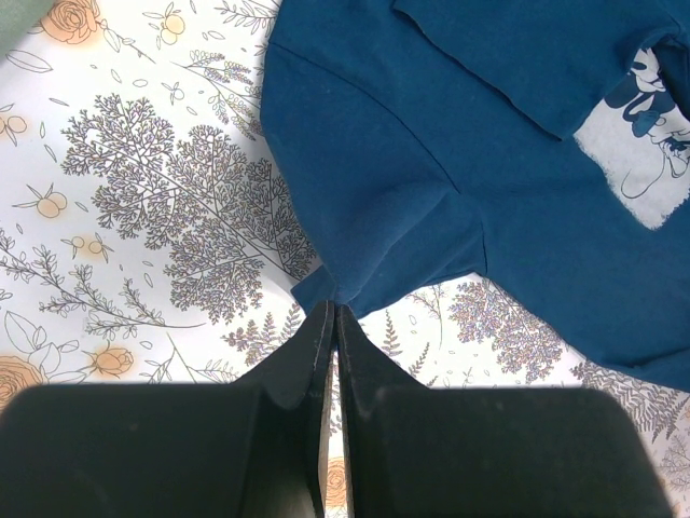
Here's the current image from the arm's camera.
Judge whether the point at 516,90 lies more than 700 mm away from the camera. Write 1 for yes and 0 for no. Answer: 0
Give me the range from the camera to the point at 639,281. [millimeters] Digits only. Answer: 359
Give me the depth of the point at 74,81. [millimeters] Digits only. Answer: 219
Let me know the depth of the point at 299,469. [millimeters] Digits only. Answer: 58
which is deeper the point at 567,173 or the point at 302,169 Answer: point at 567,173
